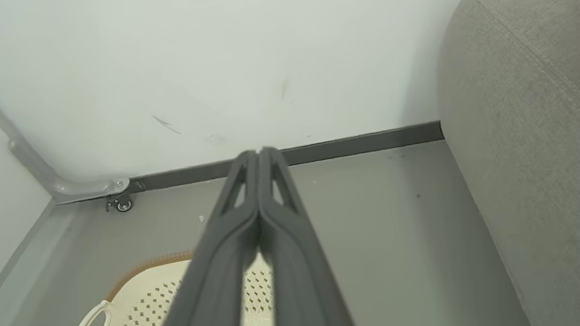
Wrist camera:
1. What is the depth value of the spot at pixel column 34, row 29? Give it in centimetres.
~59.4 centimeters
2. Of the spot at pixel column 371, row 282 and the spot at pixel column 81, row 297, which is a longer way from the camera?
The spot at pixel column 81, row 297
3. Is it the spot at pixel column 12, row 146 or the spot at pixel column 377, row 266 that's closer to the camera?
The spot at pixel column 377, row 266
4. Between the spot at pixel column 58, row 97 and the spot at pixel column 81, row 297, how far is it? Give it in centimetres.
~41.6 centimeters
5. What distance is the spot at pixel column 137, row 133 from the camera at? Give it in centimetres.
~76.3 centimeters
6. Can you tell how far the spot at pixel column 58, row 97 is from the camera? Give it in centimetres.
~69.7 centimeters
